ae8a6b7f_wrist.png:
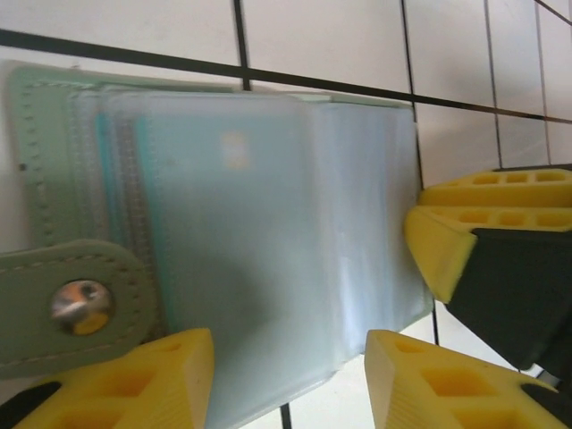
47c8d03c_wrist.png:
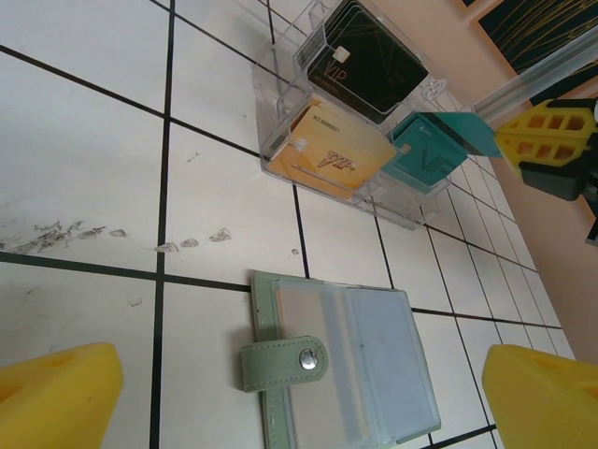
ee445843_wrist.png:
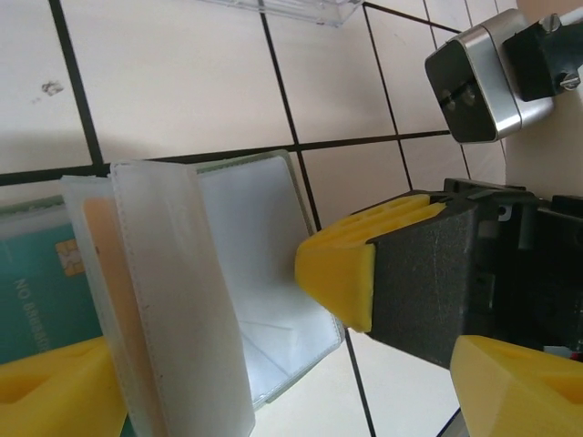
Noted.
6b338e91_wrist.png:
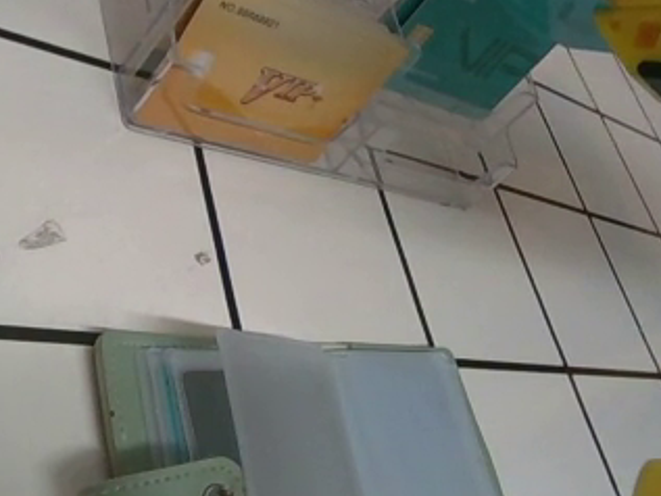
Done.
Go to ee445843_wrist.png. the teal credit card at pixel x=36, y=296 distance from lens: 104 mm.
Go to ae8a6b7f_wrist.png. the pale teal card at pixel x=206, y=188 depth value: 102 mm.
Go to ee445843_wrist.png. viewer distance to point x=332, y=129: 215 mm.
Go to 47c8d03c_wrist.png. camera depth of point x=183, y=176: 209 mm.
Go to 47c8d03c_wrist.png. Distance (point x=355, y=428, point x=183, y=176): 173 mm.
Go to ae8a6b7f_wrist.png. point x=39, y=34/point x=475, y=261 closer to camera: Point x=39, y=34.
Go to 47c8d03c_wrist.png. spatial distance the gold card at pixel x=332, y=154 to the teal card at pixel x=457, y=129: 109 mm.
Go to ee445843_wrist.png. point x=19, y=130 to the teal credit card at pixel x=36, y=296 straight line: 55 mm.
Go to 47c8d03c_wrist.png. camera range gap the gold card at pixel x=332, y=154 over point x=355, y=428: 60 mm.
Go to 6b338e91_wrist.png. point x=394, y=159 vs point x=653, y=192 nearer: Point x=394, y=159.
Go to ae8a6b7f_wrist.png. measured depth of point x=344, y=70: 151 mm.
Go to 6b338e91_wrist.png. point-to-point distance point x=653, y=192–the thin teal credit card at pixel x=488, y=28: 320 mm.
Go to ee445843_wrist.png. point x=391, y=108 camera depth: 260 mm.
